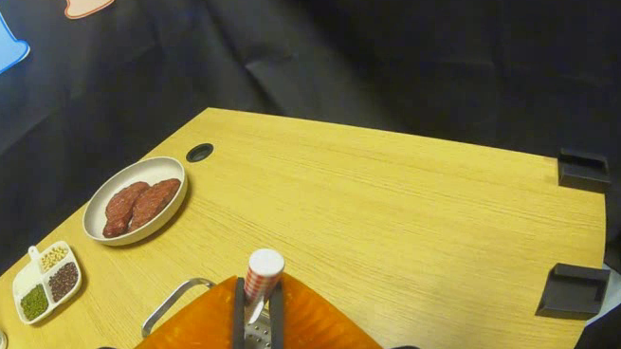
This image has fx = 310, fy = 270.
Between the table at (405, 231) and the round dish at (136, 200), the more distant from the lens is the round dish.
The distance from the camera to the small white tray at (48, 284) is 11.1 in.
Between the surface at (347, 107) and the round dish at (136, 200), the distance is 26.4 in.
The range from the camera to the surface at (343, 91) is 34.5 in.
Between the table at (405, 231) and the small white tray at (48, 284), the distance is 17.6 in.
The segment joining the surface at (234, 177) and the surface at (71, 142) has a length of 19.2 in.
